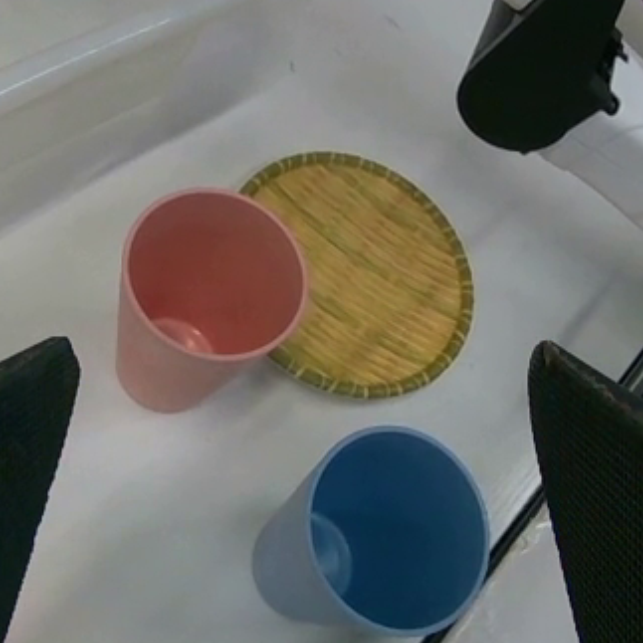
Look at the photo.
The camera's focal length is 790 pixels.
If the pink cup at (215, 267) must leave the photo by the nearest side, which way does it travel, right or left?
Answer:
left
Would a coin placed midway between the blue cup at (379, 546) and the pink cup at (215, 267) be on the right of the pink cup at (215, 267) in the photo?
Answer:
yes
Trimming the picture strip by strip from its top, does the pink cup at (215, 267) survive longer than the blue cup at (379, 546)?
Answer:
no
